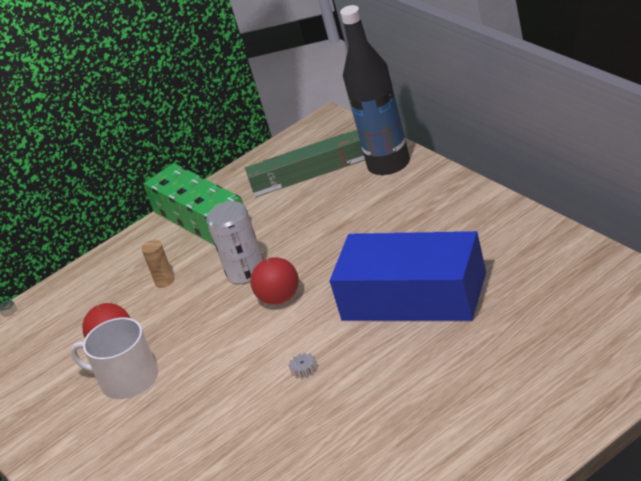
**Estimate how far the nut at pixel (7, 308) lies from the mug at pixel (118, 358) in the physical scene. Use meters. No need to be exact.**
0.4 meters.

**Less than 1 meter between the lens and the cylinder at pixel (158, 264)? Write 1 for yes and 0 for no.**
0

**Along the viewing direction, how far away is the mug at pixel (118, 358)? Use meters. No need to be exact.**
2.2 meters.

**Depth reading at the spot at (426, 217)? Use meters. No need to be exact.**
2.4 meters.

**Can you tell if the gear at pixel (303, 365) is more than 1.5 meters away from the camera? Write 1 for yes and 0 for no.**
1

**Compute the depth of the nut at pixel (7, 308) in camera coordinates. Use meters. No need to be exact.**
2.5 meters.

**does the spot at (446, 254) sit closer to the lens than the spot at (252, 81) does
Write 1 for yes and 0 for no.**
1

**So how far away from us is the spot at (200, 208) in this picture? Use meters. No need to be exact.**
2.5 meters.

